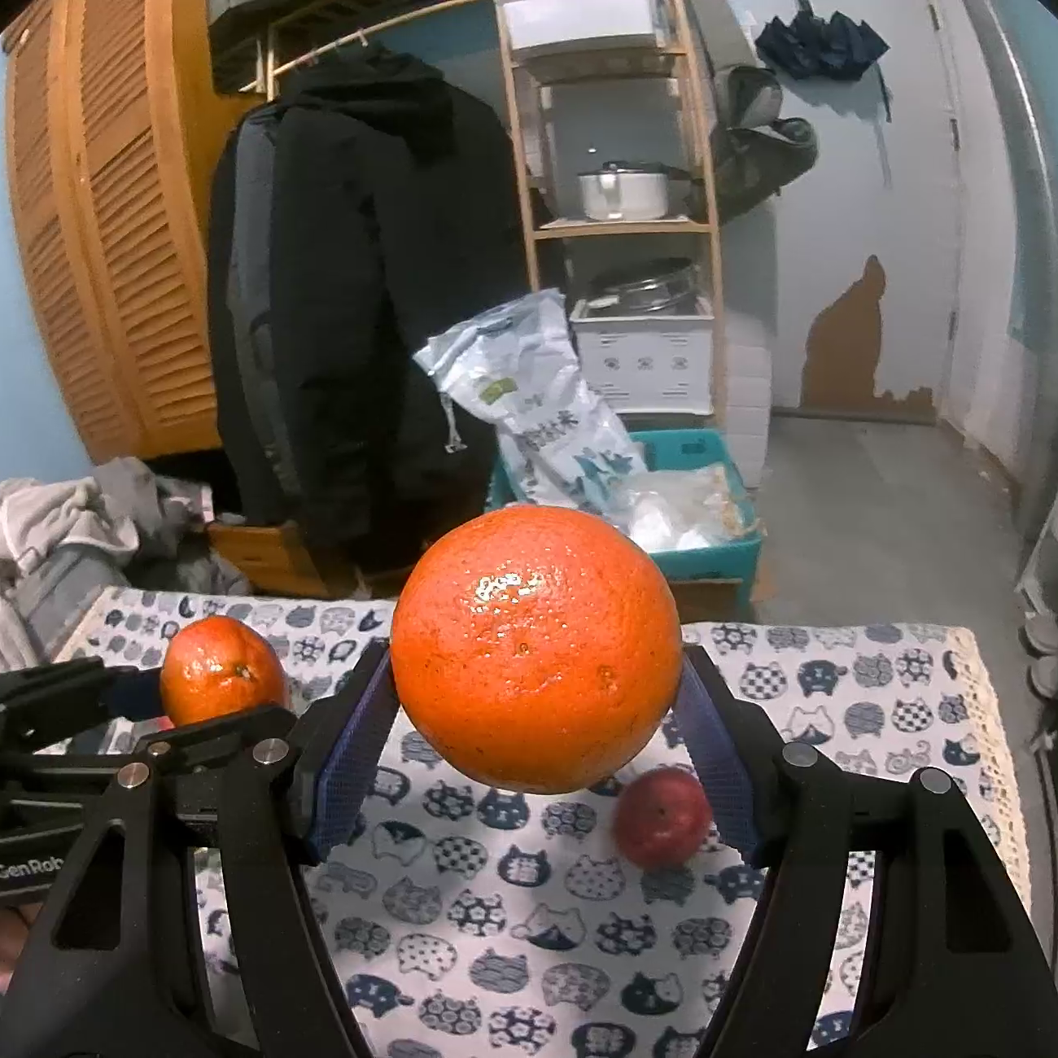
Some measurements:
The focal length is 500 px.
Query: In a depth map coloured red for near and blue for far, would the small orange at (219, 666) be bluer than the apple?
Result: no
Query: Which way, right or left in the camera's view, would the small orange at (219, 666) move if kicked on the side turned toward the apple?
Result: left
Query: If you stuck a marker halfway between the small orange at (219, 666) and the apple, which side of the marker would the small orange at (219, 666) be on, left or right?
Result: left
